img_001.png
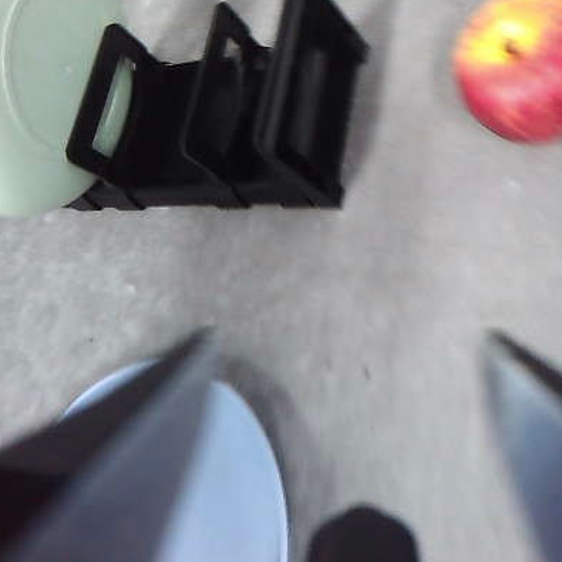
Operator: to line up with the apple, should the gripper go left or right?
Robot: Right
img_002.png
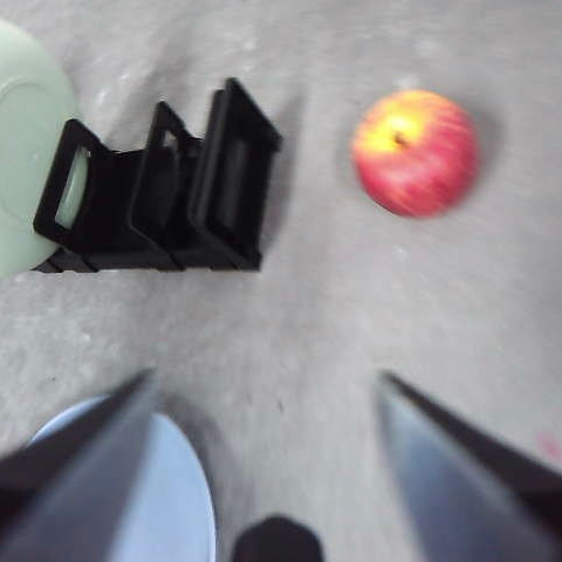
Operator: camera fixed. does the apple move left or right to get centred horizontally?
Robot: Left
